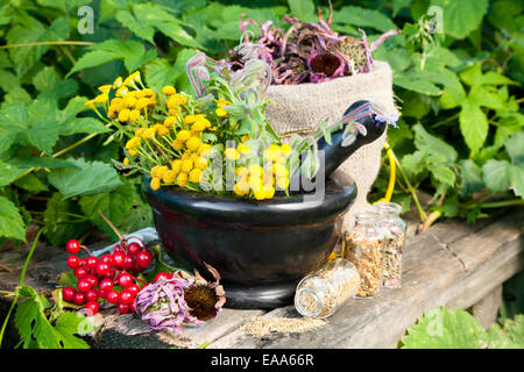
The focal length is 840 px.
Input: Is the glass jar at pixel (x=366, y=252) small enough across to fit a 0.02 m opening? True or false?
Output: false
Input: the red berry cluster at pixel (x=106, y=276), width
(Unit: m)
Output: approximately 0.079 m
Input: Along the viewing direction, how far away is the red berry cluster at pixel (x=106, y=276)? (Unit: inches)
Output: approximately 27.4 in
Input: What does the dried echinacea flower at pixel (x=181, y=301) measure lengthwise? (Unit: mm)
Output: approximately 68 mm
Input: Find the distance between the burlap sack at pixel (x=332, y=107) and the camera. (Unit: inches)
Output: approximately 28.8 in
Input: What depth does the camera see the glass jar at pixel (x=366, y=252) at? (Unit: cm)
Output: approximately 70.1 cm
